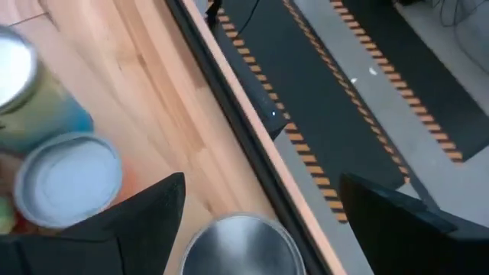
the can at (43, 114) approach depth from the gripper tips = 7 cm
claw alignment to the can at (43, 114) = 15 cm to the left; 1 cm up
